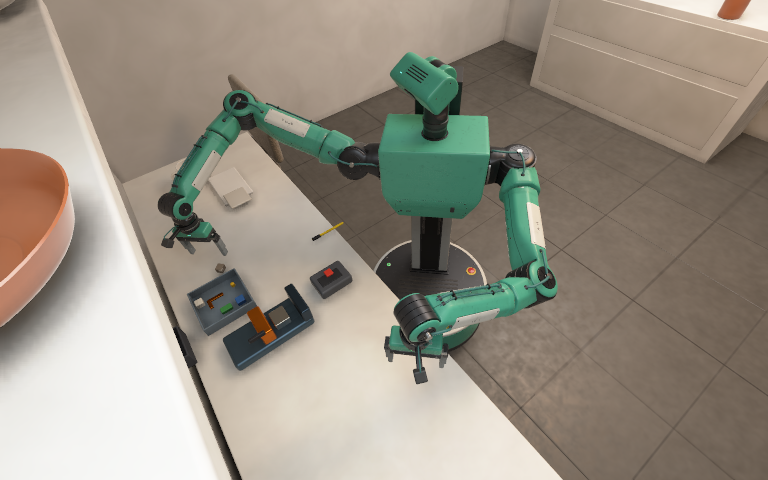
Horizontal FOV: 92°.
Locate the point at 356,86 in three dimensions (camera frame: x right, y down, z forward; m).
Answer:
(-0.249, -1.392, 3.339)

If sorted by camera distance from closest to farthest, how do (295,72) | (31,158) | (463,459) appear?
(31,158) < (463,459) < (295,72)

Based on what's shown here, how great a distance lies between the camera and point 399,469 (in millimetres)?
902

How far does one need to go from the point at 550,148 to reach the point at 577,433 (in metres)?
2.049

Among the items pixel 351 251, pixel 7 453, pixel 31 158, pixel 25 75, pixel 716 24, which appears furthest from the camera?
pixel 716 24

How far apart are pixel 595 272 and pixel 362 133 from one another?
2.054m

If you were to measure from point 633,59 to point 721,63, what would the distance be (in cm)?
52.4

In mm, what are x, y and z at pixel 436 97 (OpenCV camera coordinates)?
(128, -349, 901)

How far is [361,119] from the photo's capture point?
129.32 inches

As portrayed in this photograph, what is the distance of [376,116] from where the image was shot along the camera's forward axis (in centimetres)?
330.1

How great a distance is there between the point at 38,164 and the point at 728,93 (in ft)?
10.890

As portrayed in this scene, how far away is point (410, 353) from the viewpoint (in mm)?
795

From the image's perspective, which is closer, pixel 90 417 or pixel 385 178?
pixel 90 417

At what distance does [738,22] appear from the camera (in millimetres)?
2157

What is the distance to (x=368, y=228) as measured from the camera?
244.1 cm

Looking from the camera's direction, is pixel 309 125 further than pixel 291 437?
Yes

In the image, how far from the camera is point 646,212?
2.380m

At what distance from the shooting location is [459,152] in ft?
3.419

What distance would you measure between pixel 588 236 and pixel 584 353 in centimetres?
79.6

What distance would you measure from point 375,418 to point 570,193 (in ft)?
7.149

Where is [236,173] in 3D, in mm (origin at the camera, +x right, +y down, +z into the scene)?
(-667, -301, 1664)

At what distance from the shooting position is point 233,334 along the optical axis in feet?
3.684

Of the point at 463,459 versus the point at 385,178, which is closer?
the point at 463,459
